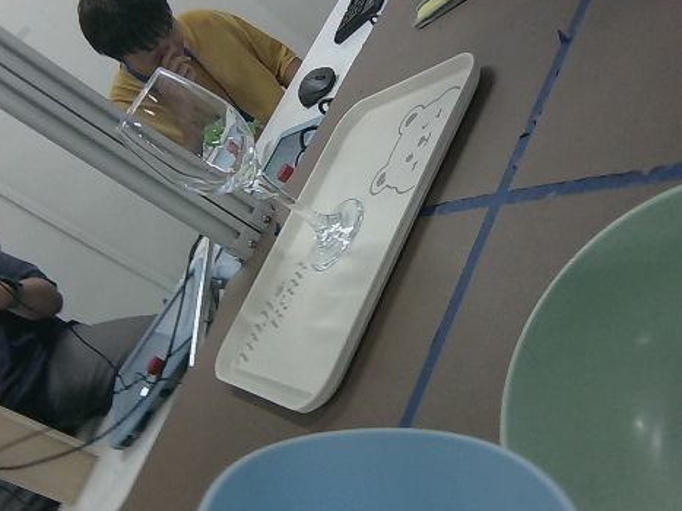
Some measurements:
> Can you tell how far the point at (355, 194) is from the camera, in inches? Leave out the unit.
24.7
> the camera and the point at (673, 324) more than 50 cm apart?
no
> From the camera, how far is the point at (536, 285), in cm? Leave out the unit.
35.1
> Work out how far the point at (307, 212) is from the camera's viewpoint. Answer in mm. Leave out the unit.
637
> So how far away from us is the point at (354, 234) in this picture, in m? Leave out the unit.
0.586
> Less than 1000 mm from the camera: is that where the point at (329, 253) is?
yes
